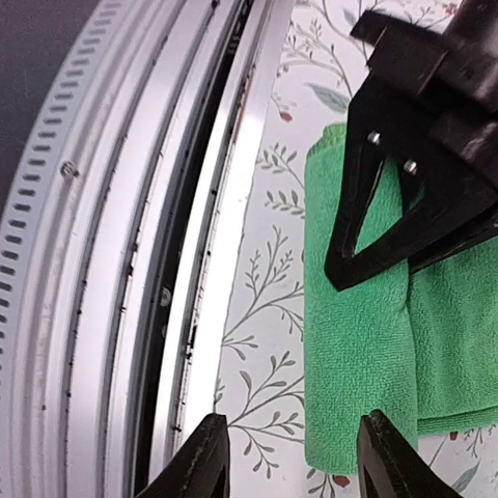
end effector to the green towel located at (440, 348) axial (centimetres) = 7.0
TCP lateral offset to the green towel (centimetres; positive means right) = +8.0
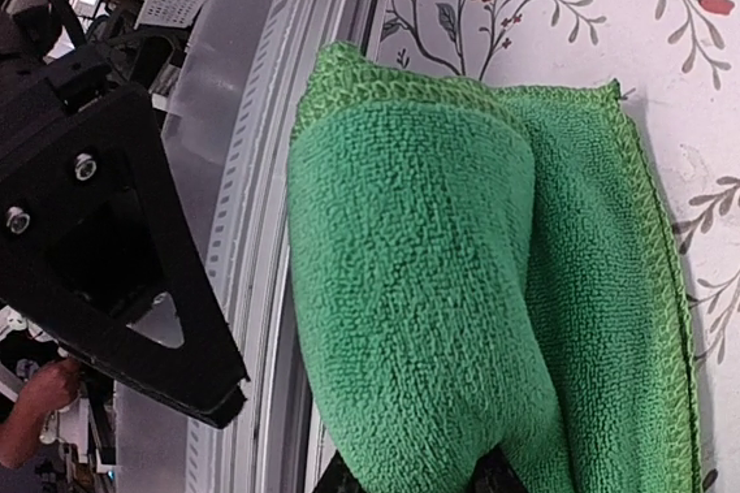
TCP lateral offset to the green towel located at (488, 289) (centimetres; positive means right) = +1.2
